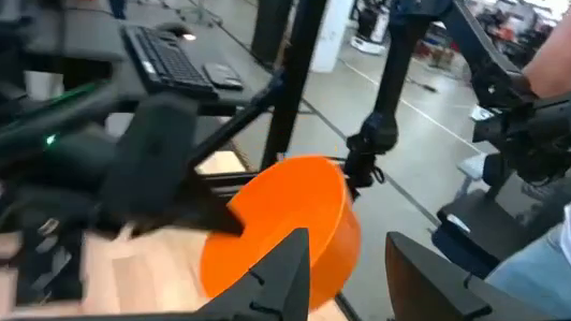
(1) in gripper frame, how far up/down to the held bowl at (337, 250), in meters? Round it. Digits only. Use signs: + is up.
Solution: -0.05
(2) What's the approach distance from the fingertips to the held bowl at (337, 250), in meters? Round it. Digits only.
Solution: 0.08
